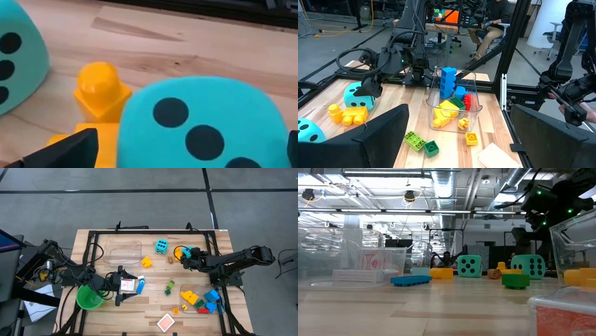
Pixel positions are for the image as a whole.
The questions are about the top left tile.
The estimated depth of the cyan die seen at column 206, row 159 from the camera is four inches.
